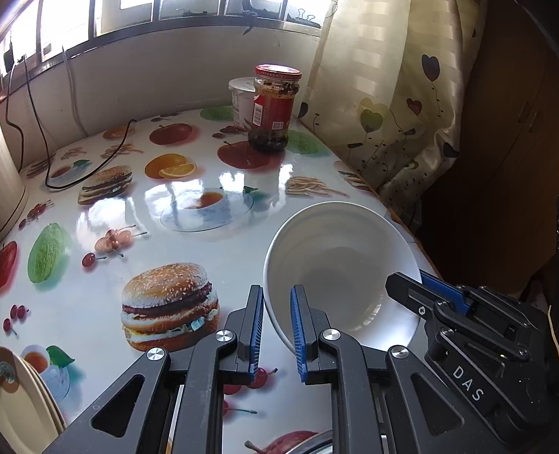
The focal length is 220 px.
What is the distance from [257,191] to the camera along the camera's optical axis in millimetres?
281

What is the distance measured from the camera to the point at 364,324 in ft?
0.46

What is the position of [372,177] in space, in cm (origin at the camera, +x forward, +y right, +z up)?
(47.6, 21.4, 11.5)

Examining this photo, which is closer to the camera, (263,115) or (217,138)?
(263,115)

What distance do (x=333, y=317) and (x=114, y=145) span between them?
1.447 ft

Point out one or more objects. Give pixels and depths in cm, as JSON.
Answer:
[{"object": "bench", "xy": [240, 253], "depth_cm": 21.9}, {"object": "jar", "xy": [274, 107], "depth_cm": 28.3}, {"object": "white bowl", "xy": [340, 268], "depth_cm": 15.0}]

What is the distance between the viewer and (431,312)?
96mm

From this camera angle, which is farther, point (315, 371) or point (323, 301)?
point (323, 301)

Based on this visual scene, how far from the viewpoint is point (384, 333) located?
129 millimetres

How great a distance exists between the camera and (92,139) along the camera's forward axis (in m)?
0.32

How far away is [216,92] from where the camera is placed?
434mm

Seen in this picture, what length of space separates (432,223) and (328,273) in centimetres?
84.5

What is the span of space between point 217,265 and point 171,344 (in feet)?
0.29

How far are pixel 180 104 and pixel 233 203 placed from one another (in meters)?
0.34

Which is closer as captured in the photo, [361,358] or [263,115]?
[361,358]

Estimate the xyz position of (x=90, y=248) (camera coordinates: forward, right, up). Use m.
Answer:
(0.185, -0.214, -0.022)

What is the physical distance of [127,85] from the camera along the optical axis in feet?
1.03

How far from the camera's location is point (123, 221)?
0.22 metres
